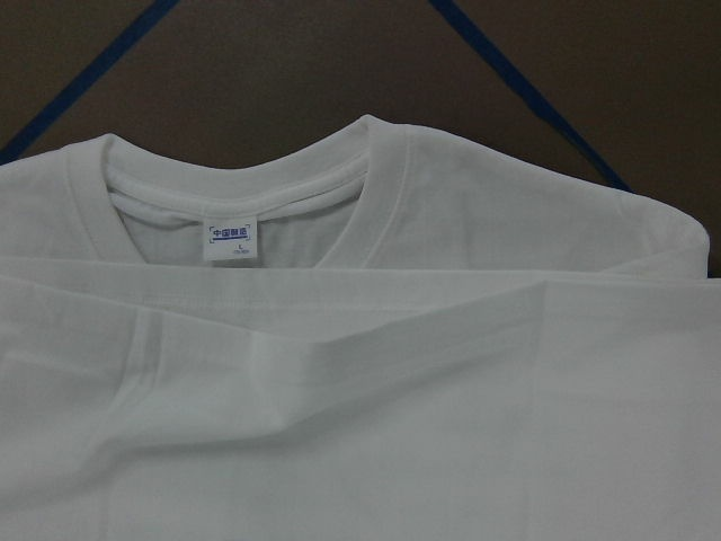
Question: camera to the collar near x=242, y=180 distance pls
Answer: 29 cm

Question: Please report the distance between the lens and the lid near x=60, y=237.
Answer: can't see any lid

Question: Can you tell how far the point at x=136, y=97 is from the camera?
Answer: 30 cm

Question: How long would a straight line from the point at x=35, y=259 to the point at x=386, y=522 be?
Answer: 24 cm

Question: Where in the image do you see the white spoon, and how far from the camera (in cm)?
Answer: white spoon not visible

